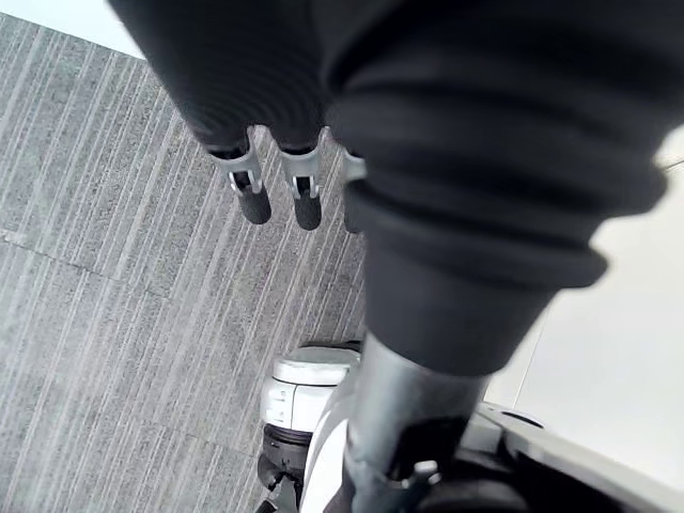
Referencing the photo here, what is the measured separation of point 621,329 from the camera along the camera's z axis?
1.313 feet

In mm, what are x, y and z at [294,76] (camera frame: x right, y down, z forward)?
(-14, -44, 75)

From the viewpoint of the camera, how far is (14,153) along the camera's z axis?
492mm

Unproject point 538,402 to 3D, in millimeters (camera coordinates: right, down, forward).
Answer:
(277, 207, 493)

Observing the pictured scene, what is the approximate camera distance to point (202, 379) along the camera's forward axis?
1.723 feet

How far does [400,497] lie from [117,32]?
2.204 feet

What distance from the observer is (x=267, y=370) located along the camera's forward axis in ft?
1.757

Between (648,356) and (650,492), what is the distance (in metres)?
0.386

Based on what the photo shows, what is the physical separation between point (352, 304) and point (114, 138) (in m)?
0.460

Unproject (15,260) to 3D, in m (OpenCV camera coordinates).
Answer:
(-0.530, -0.008, 0.494)

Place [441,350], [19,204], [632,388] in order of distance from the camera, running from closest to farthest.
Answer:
1. [441,350]
2. [632,388]
3. [19,204]

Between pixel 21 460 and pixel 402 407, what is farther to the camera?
pixel 21 460

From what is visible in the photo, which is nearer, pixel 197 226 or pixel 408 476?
pixel 408 476

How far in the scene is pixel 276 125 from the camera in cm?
9.7

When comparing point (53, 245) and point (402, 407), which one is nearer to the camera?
point (402, 407)

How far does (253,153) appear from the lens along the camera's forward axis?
0.145 metres

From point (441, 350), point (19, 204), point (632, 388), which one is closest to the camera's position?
point (441, 350)

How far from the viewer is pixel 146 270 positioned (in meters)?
0.513

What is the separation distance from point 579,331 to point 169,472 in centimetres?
67.3

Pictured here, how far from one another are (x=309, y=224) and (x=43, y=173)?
1.803 feet

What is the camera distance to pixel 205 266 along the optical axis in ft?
1.713

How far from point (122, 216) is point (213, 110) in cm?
53.7

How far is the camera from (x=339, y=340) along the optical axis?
548mm
